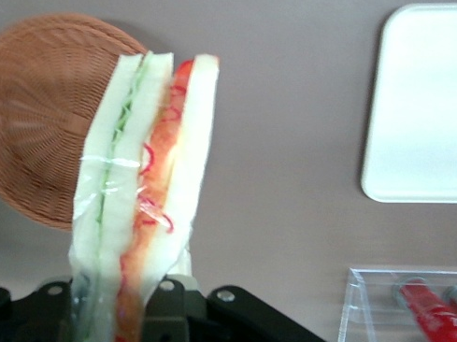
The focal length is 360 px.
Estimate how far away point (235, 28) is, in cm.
47.0
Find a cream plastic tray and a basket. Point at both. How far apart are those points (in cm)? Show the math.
Cream plastic tray: at (420, 140), depth ≈ 49.0 cm
Basket: at (35, 86), depth ≈ 50.0 cm
Offset in the image plane ≈ 53.1 cm
Depth offset = 50.0 - 49.0 = 1.0 cm
Total distance = sqrt(offset in the image plane^2 + depth offset^2) = sqrt(53.1^2 + 1.0^2) = 53.1 cm
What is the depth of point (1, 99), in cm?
50.1
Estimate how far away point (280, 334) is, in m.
0.093
